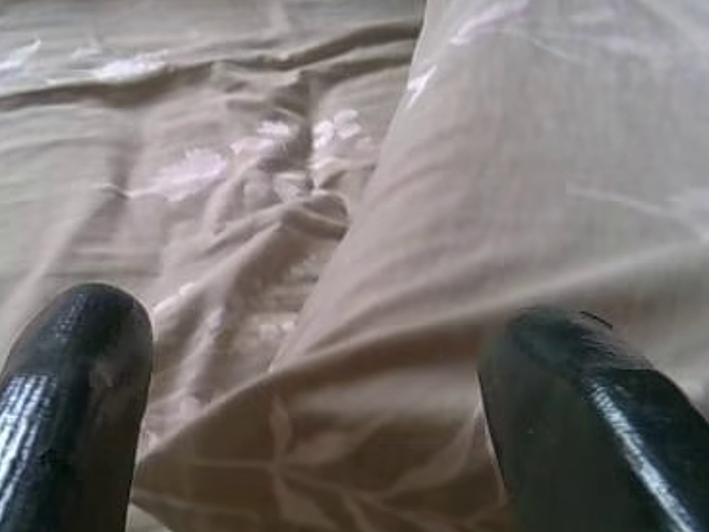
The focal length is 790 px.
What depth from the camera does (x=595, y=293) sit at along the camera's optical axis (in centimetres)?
33.8

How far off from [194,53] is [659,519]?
2.192 ft

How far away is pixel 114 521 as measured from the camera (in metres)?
0.081

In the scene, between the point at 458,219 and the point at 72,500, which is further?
the point at 458,219

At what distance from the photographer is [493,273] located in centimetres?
35.1

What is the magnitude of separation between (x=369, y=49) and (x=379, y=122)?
10.0 centimetres

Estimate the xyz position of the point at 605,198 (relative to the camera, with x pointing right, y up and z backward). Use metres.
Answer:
(0.122, 0.032, -0.396)

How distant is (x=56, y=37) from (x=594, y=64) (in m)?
0.469

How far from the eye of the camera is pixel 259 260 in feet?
1.617

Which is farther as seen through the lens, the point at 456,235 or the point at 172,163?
the point at 172,163

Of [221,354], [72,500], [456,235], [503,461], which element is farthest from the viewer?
[221,354]

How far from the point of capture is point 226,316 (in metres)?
0.457

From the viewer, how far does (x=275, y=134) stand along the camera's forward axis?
0.609 metres

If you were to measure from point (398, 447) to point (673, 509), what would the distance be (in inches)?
9.59

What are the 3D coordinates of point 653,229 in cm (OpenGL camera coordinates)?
(13.8, 1.6, -37.5)

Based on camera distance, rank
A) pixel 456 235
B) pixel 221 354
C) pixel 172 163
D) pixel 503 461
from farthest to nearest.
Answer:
pixel 172 163
pixel 221 354
pixel 456 235
pixel 503 461

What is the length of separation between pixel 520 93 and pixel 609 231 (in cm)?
13.3

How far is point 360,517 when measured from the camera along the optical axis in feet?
1.038

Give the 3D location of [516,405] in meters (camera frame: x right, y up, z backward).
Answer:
(0.020, -0.017, -0.096)

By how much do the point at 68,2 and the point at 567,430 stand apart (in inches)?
30.30

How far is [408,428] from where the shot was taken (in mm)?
300

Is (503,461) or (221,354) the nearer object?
(503,461)

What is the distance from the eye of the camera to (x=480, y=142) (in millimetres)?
439
